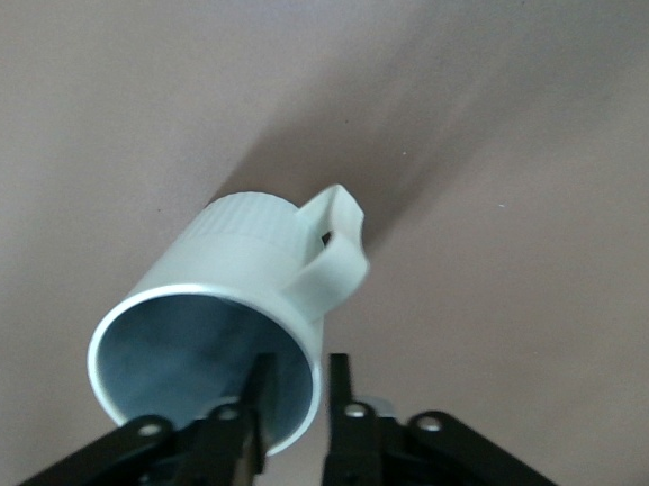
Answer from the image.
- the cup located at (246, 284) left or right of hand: left
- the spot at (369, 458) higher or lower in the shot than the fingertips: lower
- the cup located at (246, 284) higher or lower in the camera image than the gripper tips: higher
